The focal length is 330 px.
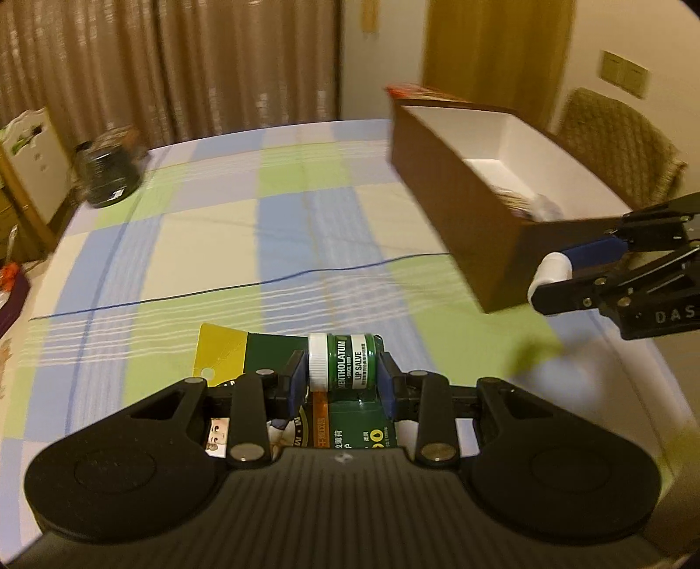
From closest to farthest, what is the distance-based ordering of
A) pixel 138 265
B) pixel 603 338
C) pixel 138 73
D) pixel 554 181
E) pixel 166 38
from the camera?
pixel 603 338 → pixel 138 265 → pixel 554 181 → pixel 166 38 → pixel 138 73

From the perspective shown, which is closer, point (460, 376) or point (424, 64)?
point (460, 376)

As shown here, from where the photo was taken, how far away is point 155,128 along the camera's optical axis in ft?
3.98

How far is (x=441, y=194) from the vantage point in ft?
1.20

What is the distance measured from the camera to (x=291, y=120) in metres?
1.42

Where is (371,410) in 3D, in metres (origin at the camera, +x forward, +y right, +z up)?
(0.148, 0.014, -0.063)

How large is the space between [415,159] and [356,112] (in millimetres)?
944

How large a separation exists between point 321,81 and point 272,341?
1455 mm

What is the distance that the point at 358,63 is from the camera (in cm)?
103.8

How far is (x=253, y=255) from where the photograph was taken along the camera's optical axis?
1.202 ft

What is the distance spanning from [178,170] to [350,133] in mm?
343

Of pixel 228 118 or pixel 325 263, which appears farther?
pixel 228 118

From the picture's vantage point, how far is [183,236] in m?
0.39

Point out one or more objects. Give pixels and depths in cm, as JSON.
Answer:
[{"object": "dark jar", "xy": [110, 175], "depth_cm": 42.3}, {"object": "green lip-salve jar", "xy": [346, 361], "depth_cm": 14.5}]

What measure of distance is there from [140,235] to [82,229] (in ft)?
0.46

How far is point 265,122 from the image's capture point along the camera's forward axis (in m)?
1.41

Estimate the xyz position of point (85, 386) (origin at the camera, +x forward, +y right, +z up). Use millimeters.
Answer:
(235, -255, -106)

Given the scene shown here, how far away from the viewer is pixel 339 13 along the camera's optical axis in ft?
3.44
